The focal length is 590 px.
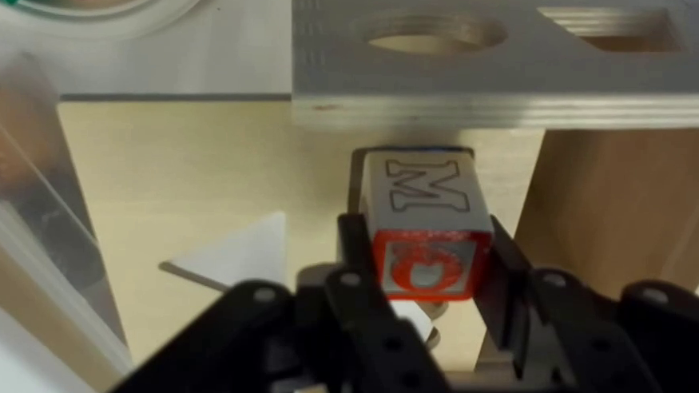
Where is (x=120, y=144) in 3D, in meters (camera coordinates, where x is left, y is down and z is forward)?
(0.062, -0.014, 0.155)

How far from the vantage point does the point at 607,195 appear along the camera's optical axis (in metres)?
0.257

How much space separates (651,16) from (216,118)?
0.145 meters

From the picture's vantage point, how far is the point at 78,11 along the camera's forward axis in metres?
0.245

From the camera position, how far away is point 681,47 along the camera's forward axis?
17.7 cm

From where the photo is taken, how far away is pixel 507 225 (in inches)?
7.54

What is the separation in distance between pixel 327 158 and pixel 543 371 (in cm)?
8.0

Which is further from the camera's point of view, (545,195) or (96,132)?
(545,195)

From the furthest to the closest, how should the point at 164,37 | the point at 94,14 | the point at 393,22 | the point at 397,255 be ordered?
the point at 164,37, the point at 94,14, the point at 393,22, the point at 397,255

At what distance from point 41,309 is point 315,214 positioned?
5.00 inches

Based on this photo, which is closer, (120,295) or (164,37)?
(120,295)

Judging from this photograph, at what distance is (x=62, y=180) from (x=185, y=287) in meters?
0.098

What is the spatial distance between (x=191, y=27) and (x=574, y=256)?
210mm

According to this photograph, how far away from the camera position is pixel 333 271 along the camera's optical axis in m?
0.131

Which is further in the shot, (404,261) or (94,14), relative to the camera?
(94,14)

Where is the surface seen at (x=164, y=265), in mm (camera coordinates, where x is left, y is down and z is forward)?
(61, 23, 188)

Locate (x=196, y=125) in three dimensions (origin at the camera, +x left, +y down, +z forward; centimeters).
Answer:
(4.1, -1.9, 15.4)

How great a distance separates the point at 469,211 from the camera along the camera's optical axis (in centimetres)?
15.1

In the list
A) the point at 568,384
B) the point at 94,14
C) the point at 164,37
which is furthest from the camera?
the point at 164,37

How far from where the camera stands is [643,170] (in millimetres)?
232

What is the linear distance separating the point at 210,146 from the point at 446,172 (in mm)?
65

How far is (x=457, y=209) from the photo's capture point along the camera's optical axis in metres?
0.151

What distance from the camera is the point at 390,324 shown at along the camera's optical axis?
0.104 m
